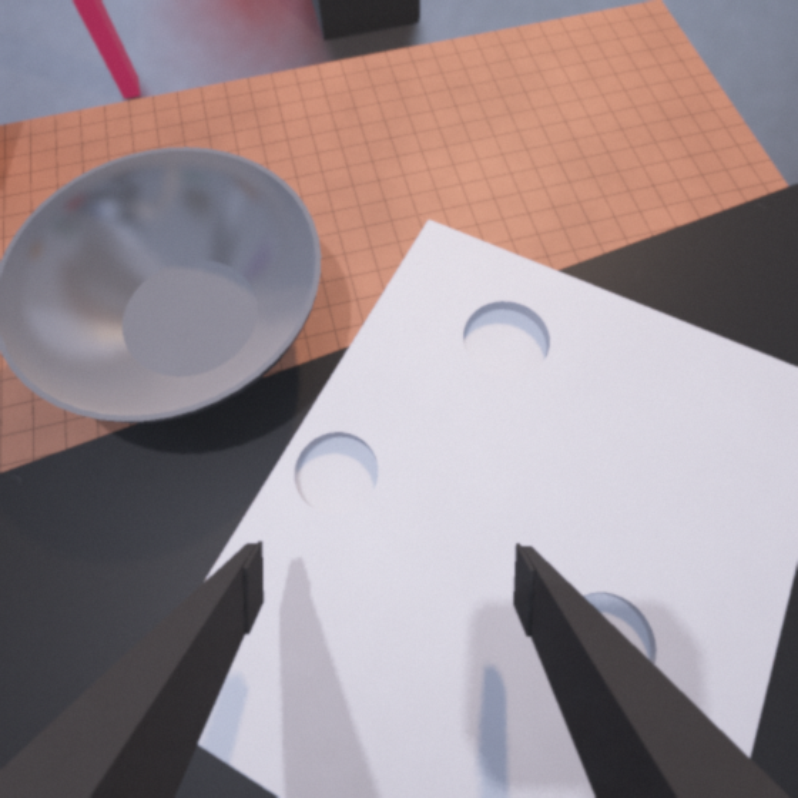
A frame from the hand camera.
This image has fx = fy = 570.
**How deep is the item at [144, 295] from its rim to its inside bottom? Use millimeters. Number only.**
34

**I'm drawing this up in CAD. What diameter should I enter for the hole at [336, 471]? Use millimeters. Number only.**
28

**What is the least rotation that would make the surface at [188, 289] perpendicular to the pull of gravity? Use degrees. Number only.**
0

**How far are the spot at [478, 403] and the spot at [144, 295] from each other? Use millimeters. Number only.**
158

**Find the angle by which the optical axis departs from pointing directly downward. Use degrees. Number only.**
23

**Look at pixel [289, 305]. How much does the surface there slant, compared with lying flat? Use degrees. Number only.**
44

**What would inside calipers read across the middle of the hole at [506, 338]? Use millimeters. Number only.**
32

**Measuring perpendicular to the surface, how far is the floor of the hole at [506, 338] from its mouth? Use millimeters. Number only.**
6

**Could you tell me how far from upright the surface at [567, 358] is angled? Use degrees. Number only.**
90

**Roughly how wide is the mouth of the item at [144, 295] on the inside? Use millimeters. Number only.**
120

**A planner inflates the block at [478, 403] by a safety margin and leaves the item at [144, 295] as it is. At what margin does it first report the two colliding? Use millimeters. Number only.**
19

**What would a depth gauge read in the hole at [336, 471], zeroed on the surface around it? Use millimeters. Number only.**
5

